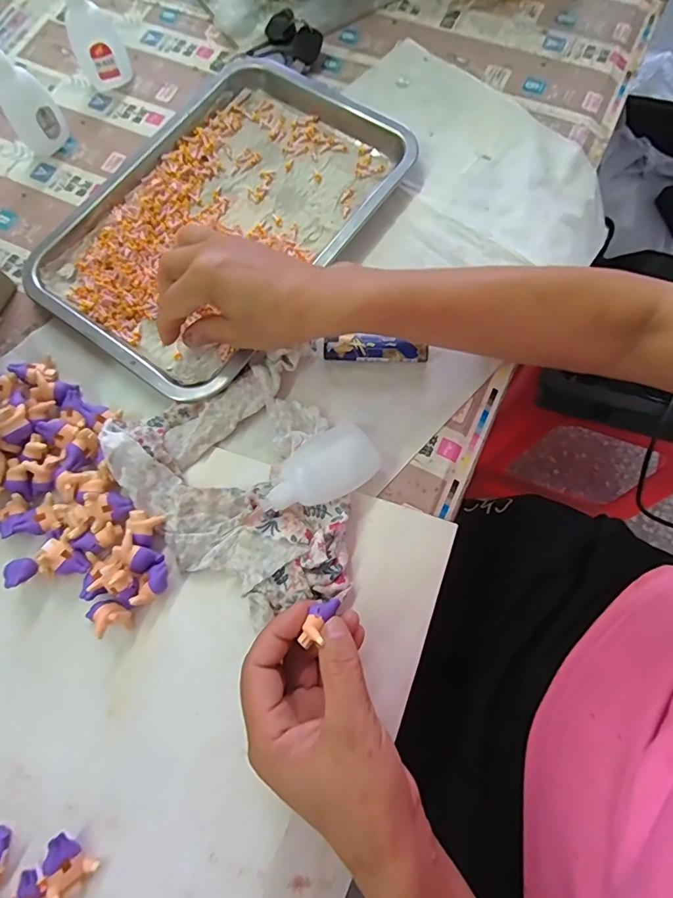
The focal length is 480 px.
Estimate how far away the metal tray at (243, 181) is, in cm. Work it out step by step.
Edge pixels: (325, 89), (104, 350)
Real size: about 29.7 cm
Apparent size = sqrt((325 - 104)^2 + (350 - 89)^2) = 342 px
Depth = focal length * real size / apparent size = 480 * 29.7 / 342 = 41.7 cm
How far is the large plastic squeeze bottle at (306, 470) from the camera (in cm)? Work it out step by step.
Edge pixels: (246, 518), (380, 466)
Real size: about 9.9 cm
Apparent size = sqrt((380 - 246)^2 + (518 - 466)^2) = 144 px
Depth = focal length * real size / apparent size = 480 * 9.9 / 144 = 33.0 cm
